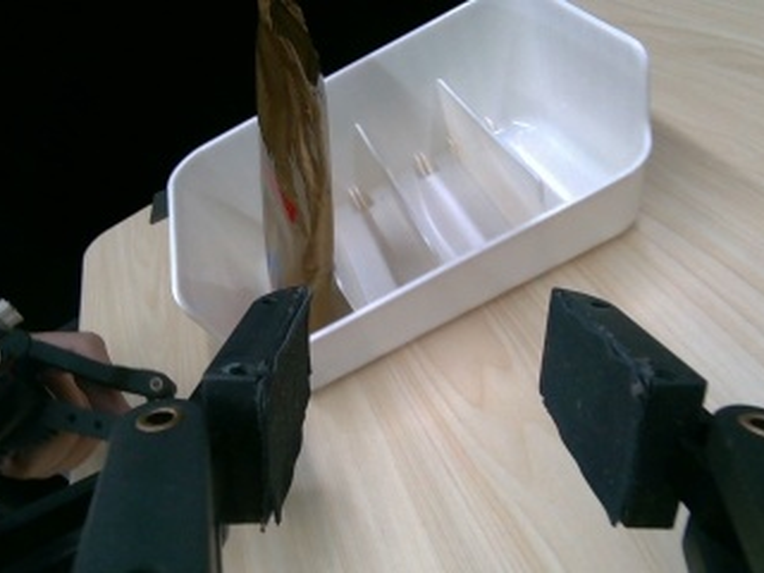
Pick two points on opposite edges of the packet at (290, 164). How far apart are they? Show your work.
Real size ≈ 3.0 cm
Endpoints: (261, 168), (328, 161)
Size in the image = √((328 − 261)² + (168 − 161)²) = 67 px
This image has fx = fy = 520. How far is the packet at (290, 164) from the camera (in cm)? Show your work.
Depth = focal length × real size / size in the image = 520 × 3.0 / 67 = 23.3 cm
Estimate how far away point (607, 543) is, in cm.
19.6
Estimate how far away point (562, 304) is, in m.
0.09
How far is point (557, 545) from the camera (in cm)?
20.2
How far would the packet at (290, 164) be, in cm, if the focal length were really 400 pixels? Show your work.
Depth = focal length × real size / size in the image = 400 × 3.0 / 67 = 17.9 cm
